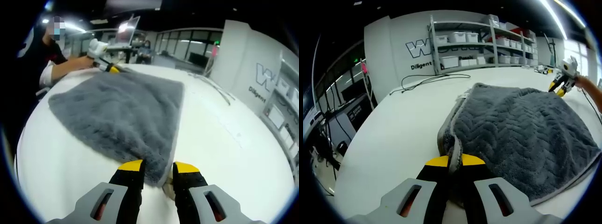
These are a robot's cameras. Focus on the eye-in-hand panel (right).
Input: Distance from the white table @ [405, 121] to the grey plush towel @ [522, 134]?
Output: Around 249 mm
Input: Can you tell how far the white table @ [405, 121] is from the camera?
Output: Around 231 mm
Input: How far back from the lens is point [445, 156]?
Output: Around 100 mm
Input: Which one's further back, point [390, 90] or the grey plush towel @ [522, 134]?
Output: Point [390, 90]
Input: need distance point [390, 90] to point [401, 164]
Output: Around 2495 mm
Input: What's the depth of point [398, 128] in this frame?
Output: Around 208 mm
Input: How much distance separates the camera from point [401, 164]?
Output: Around 120 mm
